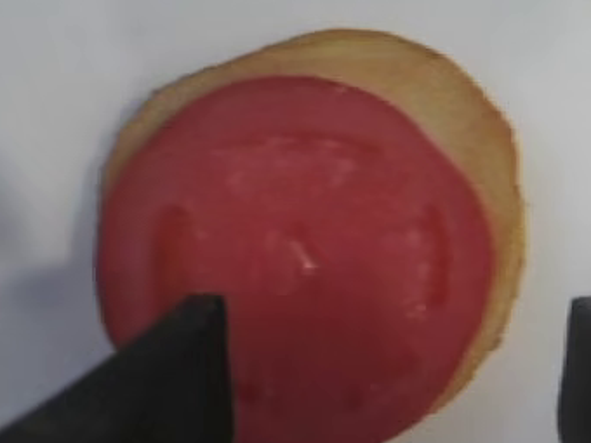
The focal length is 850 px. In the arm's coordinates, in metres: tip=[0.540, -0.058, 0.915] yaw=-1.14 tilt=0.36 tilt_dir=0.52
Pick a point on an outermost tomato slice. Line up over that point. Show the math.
Outermost tomato slice: at (291, 195)
Spot straight below the gripper: (406, 303)
Gap right in the picture ~ -0.024 m
Gap up in the picture ~ 0.022 m
Picture right, in the arm's axes = (cos(yaw), sin(yaw)) = (cos(-1.14), sin(-1.14)) = (0.418, -0.909)
Picture up, in the arm's axes = (-sin(yaw), cos(yaw)) = (0.909, 0.418)
Move = gap right * picture right + gap up * picture up = -0.024 * (0.418, -0.909) + 0.022 * (0.909, 0.418) = (0.010, 0.031) m
New position = tip + move = (0.540, -0.058) + (0.010, 0.031) = (0.550, -0.027) m
Distance to move = sqrt(0.010**2 + 0.031**2) = 0.033 m
Lined up already (within 0.02 m)? 0.033 >= 0.02, so no
